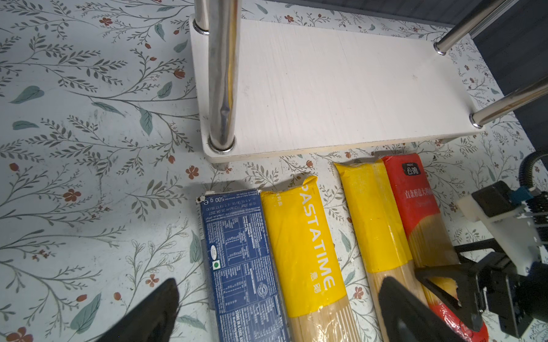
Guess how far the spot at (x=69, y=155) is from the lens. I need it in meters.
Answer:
0.248
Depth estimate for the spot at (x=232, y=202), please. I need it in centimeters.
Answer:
24.5
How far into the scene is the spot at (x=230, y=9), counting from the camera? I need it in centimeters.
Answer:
9.5
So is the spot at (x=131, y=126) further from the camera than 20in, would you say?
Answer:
no
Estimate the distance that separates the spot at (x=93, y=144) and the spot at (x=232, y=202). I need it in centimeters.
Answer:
18.6
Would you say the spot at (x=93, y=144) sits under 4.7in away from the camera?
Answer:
no
